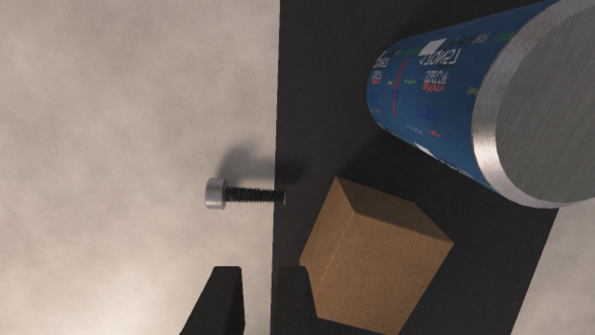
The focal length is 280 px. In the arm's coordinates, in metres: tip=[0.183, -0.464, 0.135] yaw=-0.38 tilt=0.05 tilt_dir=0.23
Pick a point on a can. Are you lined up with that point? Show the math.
Can: pixel (500, 100)
Spot straight below the gripper: (273, 168)
Gap right in the image ≈ 0.068 m
Gap up in the image ≈ 0.062 m
Image right, in the arm's axes = (cos(yaw), sin(yaw)) = (cos(-0.38), sin(-0.38)) = (0.929, -0.371)
Image up, in the arm's axes = (-sin(yaw), cos(yaw)) = (0.371, 0.929)
Move = gap right × image right + gap up × image up = 0.068 × (0.929, -0.371) + 0.062 × (0.371, 0.929) = (0.086, 0.032) m
Target = tip + move = (0.183, -0.464) + (0.086, 0.032) = (0.269, -0.432) m
Distance to move = √(0.086² + 0.032²) = 0.092 m
Lined up (within 0.02 m)? 0.092 ≥ 0.02, so no
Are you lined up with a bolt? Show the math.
Bolt: pixel (224, 194)
Spot straight below the gripper: (273, 168)
Gap right in the image ≈ -0.034 m
Gap up in the image ≈ -0.012 m
Image right, in the arm's axes = (cos(yaw), sin(yaw)) = (cos(-0.38), sin(-0.38)) = (0.929, -0.371)
Image up, in the arm's axes = (-sin(yaw), cos(yaw)) = (0.371, 0.929)
Move = gap right × image right + gap up × image up = -0.034 × (0.929, -0.371) + (-0.012) × (0.371, 0.929) = (-0.036, 0.001) m
Target = tip + move = (0.183, -0.464) + (-0.036, 0.001) = (0.147, -0.463) m
Distance to move = √((-0.036)² + 0.001²) = 0.036 m
Lined up (within 0.02 m)? 0.036 ≥ 0.02, so no
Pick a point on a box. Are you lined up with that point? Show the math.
Box: pixel (371, 257)
Spot straight below the gripper: (273, 168)
Gap right in the image ≈ 0.060 m
Gap up in the image ≈ -0.037 m
Image right, in the arm's axes = (cos(yaw), sin(yaw)) = (cos(-0.38), sin(-0.38)) = (0.929, -0.371)
Image up, in the arm's axes = (-sin(yaw), cos(yaw)) = (0.371, 0.929)
Move = gap right × image right + gap up × image up = 0.060 × (0.929, -0.371) + (-0.037) × (0.371, 0.929) = (0.042, -0.057) m
Target = tip + move = (0.183, -0.464) + (0.042, -0.057) = (0.225, -0.521) m
Distance to move = √(0.042² + (-0.057)²) = 0.071 m
Lined up (within 0.02 m)? 0.071 ≥ 0.02, so no
